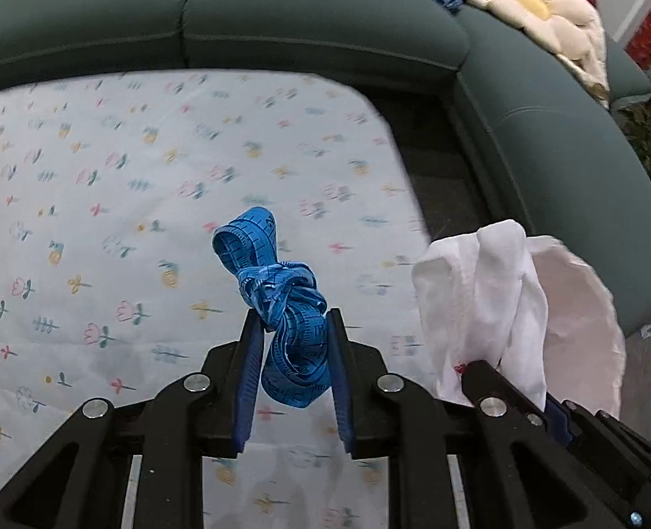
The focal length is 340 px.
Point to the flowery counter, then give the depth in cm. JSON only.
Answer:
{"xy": [70, 213], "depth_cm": 21.3}

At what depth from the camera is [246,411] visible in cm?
8.1

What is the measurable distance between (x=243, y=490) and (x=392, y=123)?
105.6 centimetres

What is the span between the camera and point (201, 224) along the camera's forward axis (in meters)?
0.24

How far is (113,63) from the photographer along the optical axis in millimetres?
527

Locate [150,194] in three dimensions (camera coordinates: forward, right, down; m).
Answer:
(0.239, -0.137, -0.053)

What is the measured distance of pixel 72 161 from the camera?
0.754 feet

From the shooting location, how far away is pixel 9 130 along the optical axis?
0.22 metres

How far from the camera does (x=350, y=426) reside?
0.07 meters

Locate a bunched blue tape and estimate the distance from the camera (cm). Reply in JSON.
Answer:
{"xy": [286, 313], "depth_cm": 11.2}

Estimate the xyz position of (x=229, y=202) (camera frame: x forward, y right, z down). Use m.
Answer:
(0.255, -0.074, -0.048)

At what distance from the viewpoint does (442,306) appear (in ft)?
0.50

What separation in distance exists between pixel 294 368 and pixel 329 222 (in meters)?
0.17

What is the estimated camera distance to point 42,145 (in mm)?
226

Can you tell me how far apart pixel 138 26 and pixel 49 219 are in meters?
0.54

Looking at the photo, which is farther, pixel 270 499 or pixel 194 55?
pixel 194 55

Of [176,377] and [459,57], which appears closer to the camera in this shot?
[176,377]

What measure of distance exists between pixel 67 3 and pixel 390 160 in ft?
2.46

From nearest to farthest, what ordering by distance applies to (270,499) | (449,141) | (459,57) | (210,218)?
(270,499)
(210,218)
(459,57)
(449,141)

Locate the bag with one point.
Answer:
[586,313]
